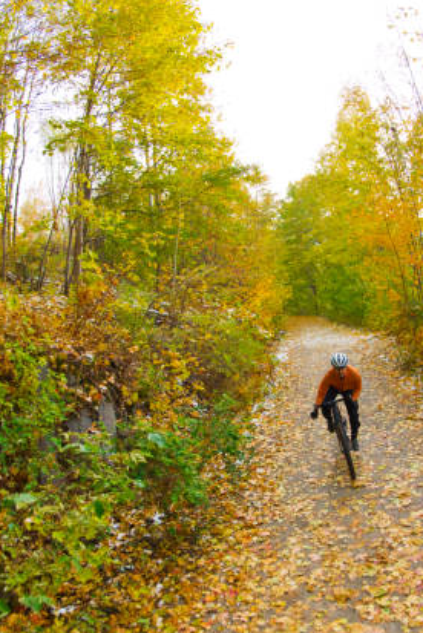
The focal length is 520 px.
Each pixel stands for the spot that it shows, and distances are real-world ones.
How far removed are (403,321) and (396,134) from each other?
489 centimetres

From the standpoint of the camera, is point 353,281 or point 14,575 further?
point 353,281

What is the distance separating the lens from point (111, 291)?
8317 millimetres

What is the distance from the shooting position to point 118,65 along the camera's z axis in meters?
10.2

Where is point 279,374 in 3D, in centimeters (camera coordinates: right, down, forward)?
(201, 172, 1502)

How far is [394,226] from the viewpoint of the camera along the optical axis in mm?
13398

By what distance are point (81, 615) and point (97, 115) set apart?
9038 mm

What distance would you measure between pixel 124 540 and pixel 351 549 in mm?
2620

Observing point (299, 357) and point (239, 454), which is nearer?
point (239, 454)

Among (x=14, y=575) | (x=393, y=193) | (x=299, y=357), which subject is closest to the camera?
(x=14, y=575)

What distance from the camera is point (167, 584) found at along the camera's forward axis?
5.28 metres

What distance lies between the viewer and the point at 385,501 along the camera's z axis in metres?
6.26

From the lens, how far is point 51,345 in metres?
6.45

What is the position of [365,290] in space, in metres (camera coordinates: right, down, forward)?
(7.03, -1.16, 23.35)

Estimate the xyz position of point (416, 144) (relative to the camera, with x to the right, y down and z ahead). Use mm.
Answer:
(4964, -4137, 12554)

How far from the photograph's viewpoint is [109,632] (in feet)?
14.9

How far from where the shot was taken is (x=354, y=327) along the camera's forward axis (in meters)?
25.2

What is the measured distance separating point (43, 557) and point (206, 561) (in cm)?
211

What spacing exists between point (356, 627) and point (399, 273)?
11.9m

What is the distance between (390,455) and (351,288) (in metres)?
17.8

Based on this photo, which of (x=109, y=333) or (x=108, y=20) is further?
(x=108, y=20)

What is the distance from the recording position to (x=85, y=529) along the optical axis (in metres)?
4.23

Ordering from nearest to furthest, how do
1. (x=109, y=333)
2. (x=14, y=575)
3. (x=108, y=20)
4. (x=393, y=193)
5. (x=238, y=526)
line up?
(x=14, y=575) < (x=238, y=526) < (x=109, y=333) < (x=108, y=20) < (x=393, y=193)
